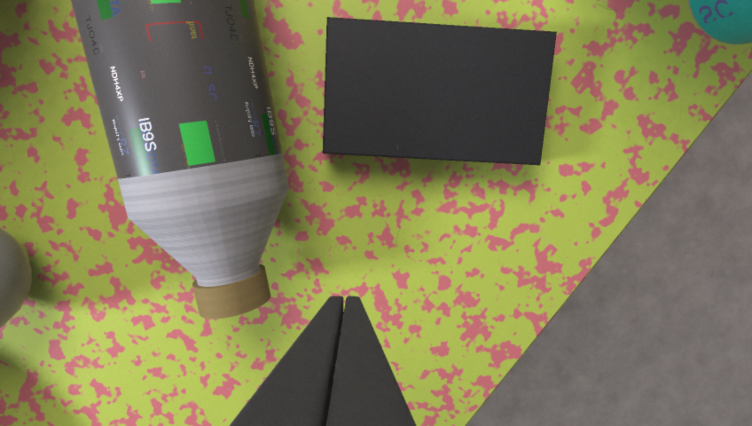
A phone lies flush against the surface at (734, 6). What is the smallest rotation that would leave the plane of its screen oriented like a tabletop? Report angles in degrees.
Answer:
90 deg.
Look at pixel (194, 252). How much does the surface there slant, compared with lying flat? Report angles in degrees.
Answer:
33 deg.
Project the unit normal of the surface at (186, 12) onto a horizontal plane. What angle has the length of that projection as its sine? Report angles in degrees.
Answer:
27 deg.
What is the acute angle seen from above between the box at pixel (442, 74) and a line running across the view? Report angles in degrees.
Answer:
3 deg.
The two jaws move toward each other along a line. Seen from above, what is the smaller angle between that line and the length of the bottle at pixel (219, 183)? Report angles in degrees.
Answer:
81 deg.
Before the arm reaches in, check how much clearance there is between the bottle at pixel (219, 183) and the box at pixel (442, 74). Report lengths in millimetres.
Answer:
18 mm.
